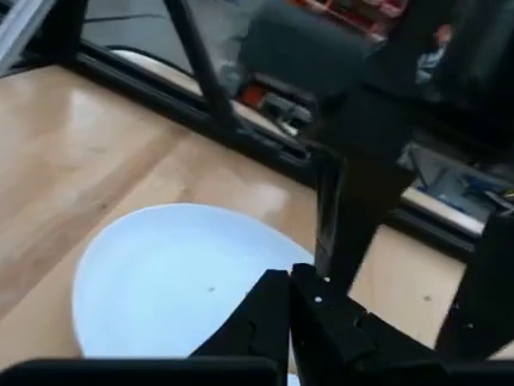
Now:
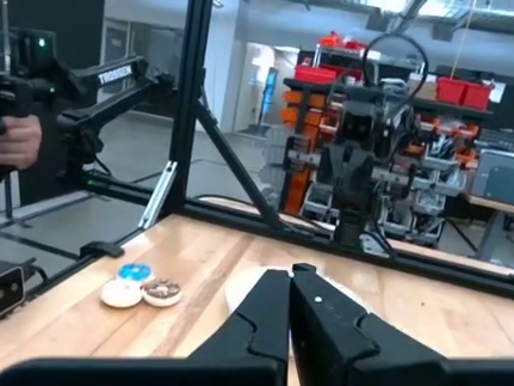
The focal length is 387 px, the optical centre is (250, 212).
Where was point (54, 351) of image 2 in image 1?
out of view
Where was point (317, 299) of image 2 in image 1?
on the gripper
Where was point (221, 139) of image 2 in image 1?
out of view
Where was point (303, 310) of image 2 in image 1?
on the gripper
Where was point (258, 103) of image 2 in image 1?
out of view
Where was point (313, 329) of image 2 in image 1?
on the gripper
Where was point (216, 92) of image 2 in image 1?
out of view
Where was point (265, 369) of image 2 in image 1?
on the gripper
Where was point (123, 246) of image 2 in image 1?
out of view
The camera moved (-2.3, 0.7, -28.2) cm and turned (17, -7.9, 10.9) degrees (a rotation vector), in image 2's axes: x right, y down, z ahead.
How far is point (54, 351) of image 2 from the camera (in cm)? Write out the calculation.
Same point in image 1: out of view, so can't triangulate
Estimated depth ≈ 36.7 cm
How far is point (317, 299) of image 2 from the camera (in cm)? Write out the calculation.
Same point in image 1: it moves with the camera, so can't triangulate
Estimated depth ≈ 8.2 cm
